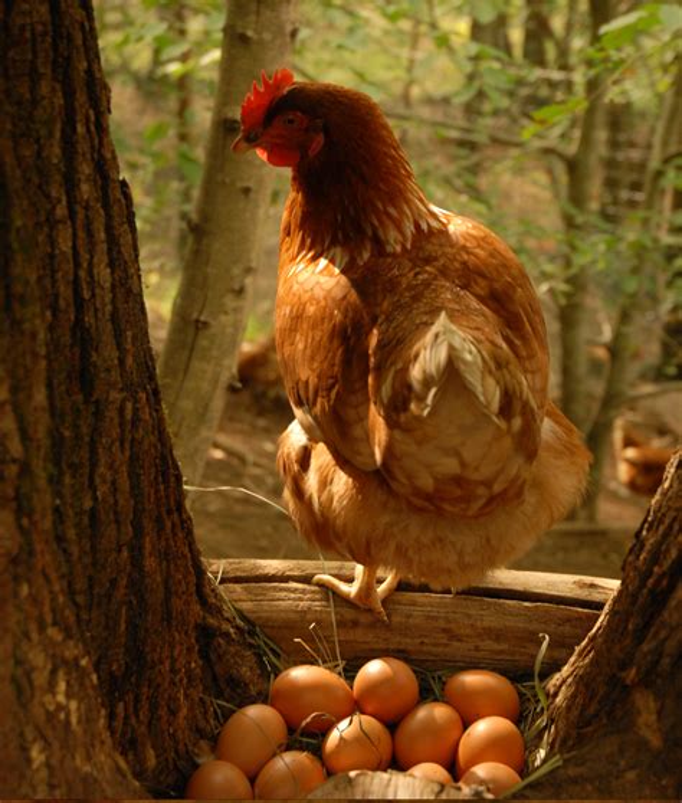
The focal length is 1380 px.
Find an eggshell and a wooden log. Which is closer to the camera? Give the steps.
Eggshell: at (251, 737), depth ≈ 91.3 cm
Wooden log: at (420, 618), depth ≈ 101.3 cm
Compare the depths: 91.3 < 101.3
Answer: eggshell
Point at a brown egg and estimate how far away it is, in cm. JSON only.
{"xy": [311, 698], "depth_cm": 94.2}
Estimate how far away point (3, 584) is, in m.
0.753
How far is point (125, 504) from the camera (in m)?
0.820
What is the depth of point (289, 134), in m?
1.012
